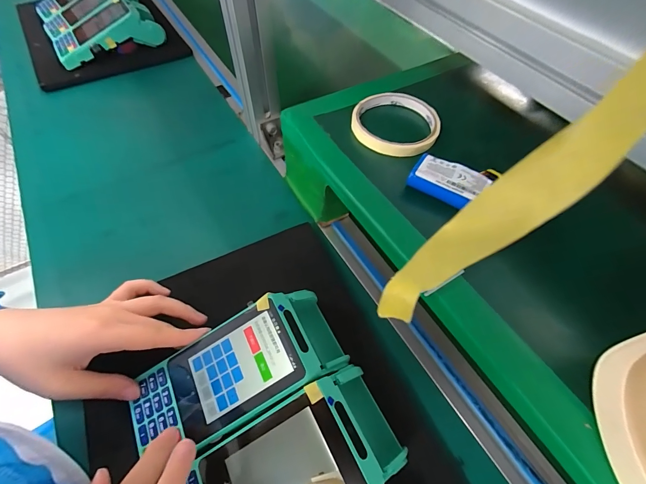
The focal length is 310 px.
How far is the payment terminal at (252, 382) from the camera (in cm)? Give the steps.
Edges: (134, 435), (326, 321)
True span ≈ 18.5 cm
Apparent span = √((326 − 134)² + (435 − 321)²) = 223 px
Distance from the camera = focal length × true span / apparent span = 310 × 18.5 / 223 = 25.7 cm
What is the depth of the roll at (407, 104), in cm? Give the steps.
Edges: (350, 125), (440, 124)
True span ≈ 9.2 cm
Apparent span = √((440 − 350)² + (125 − 124)²) = 90 px
Distance from the camera = focal length × true span / apparent span = 310 × 9.2 / 90 = 31.7 cm
